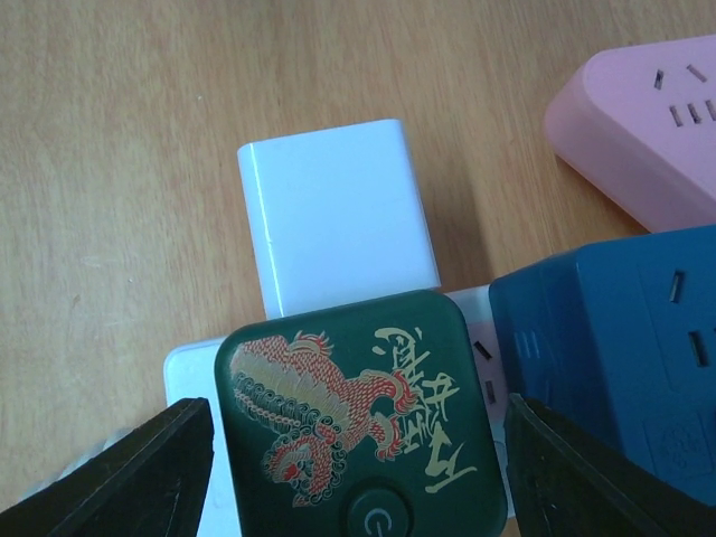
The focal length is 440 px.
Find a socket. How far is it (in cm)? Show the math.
Location: (632, 120)
Edges: (630, 47), (630, 214)
Apparent size = 214 − 47 = 167 px
Physical size ≈ 5.7 cm
Distance from the camera = focal length × physical size / apparent size = 440 × 5.7 / 167 = 15.0 cm
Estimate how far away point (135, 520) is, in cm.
6.6
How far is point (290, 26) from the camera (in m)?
0.199
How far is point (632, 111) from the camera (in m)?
0.141
